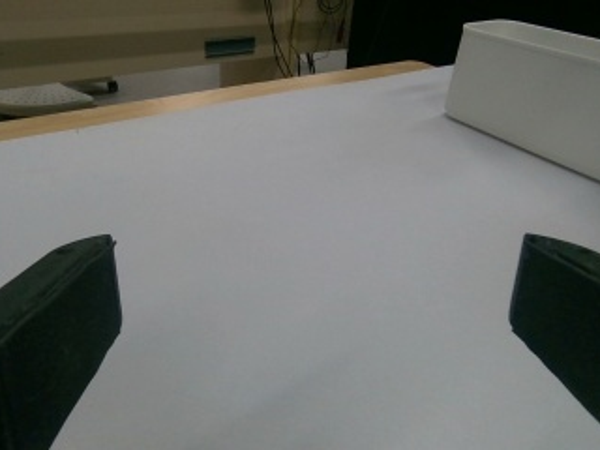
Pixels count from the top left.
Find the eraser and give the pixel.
I'd need a view that shows the eraser, and this one doesn't.
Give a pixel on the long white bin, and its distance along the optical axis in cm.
column 559, row 104, 37.7 cm
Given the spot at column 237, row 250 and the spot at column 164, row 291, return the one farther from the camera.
The spot at column 237, row 250 is the farther one.
